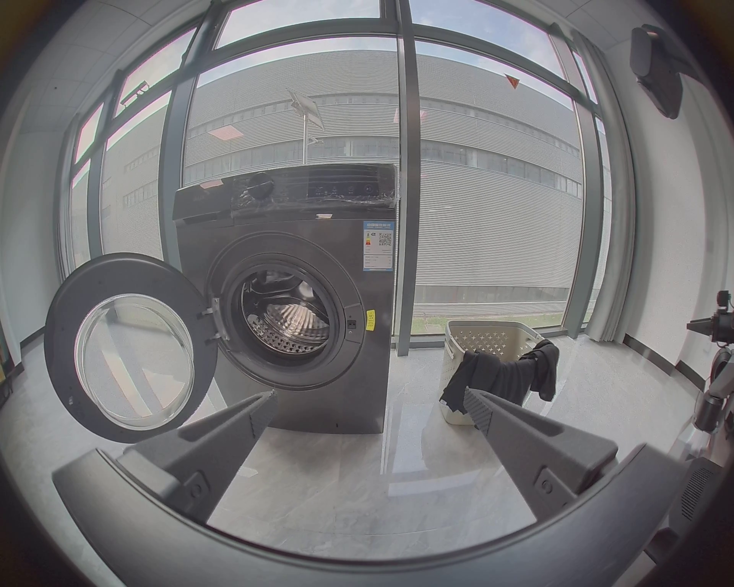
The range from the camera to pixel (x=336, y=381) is 530 mm.
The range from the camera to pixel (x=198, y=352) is 405 mm.
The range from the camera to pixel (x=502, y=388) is 499 mm.
